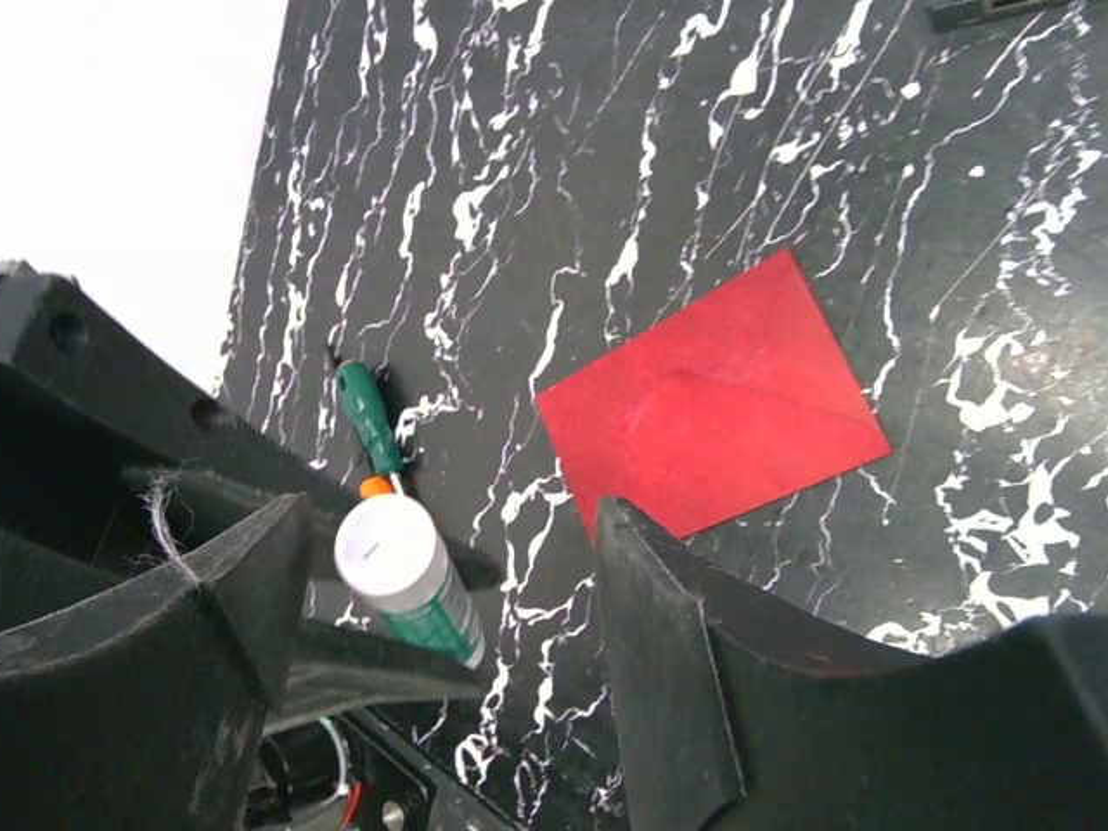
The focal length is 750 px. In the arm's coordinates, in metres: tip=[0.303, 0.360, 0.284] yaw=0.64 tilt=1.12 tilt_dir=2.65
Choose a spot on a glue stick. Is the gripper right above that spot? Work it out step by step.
Glue stick: pixel (392, 561)
Spot straight below the gripper: (448, 511)
Gap right in the image: about -0.003 m
Gap up in the image: about -0.009 m
Image right, in the arm's axes = (cos(yaw), sin(yaw)) = (cos(0.64), sin(0.64)) = (0.802, 0.597)
Image up, in the arm's axes = (-sin(yaw), cos(yaw)) = (-0.597, 0.802)
Move = gap right * image right + gap up * image up = -0.003 * (0.802, 0.597) + (-0.009) * (-0.597, 0.802) = (0.003, -0.009) m
New position = tip + move = (0.303, 0.360) + (0.003, -0.009) = (0.306, 0.351) m
Distance to move = sqrt(0.003^2 + (-0.009)^2) = 0.009 m
Lined up (within 0.02 m)? 0.009 < 0.02, so yes
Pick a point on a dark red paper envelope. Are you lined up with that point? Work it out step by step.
Dark red paper envelope: pixel (714, 416)
Spot straight below the gripper: (448, 511)
Gap right in the image: about -0.057 m (as if seen from straight overhead; perspective puts the point's pixel right of the landing spot)
Gap up in the image: about 0.040 m
Image right, in the arm's axes = (cos(yaw), sin(yaw)) = (cos(0.64), sin(0.64)) = (0.802, 0.597)
Image up, in the arm's axes = (-sin(yaw), cos(yaw)) = (-0.597, 0.802)
Move = gap right * image right + gap up * image up = -0.057 * (0.802, 0.597) + 0.040 * (-0.597, 0.802) = (-0.070, -0.002) m
New position = tip + move = (0.303, 0.360) + (-0.070, -0.002) = (0.233, 0.358) m
Distance to move = sqrt((-0.070)^2 + (-0.002)^2) = 0.070 m
Lined up (within 0.02 m)? 0.070 >= 0.02, so no
